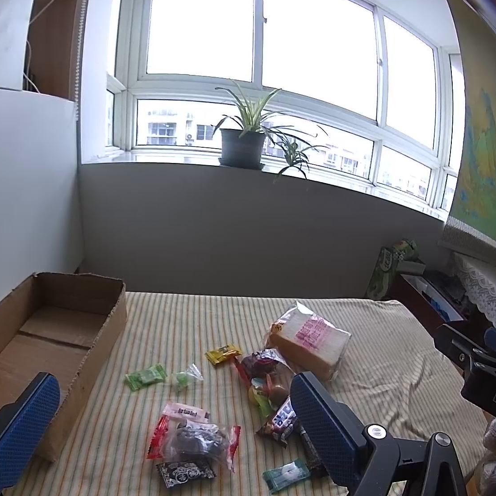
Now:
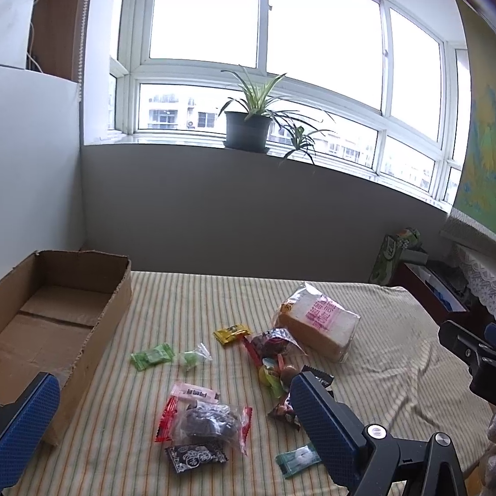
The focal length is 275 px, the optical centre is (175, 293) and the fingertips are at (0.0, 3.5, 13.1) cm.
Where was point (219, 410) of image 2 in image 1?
[207, 429]
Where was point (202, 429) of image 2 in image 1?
[190, 447]
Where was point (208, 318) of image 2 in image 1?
[200, 339]
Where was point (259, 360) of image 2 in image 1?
[248, 381]
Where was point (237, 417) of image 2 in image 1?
[225, 435]
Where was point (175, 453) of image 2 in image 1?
[165, 469]
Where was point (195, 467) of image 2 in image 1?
[184, 482]
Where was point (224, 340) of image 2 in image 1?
[215, 361]
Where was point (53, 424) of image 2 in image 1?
[51, 435]
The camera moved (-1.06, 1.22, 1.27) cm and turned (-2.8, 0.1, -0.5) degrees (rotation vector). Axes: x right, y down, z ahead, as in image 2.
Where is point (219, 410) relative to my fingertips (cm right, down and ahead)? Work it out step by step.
Match in image 1: (207, 429)
Lens distortion: noticeable, but triangulation still works here
With the camera's turn undone = (207, 429) rotated by (2.8, -0.1, 0.5) degrees = (205, 413)
Shift in x = 205 − 219 = -14 px
Pixels from centre = 205 − 175 = 30 px
Depth = (focal length × move right − pixels from centre × move ahead) ÷ shift = (275 × (-1.06) − 30 × 1.27) ÷ (-14) = (-291.5 − 38.1) ÷ (-14) = -329.6 ÷ (-14) = 23.5 cm
Right of the camera ≈ 4.0 cm
Down from the camera ≈ 10.8 cm
From the fingertips = (right, down, depth) − fingertips = (4.0, 10.8, 23.5) − (0.0, 3.5, 13.1) = (4.0, 7.3, 10.4) cm
Between the fingers? no
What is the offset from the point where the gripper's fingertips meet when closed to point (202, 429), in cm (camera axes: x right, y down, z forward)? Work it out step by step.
Match in image 1: (190, 447)
Lens distortion: too large to triangulate
Estimated depth ≈ 21.5 cm
Right of the camera ≈ 2.3 cm
Down from the camera ≈ 11.7 cm
From the fingertips = (right, down, depth) − fingertips = (2.3, 11.7, 21.5) − (0.0, 3.5, 13.1) = (2.3, 8.2, 8.4) cm
Between the fingers? no
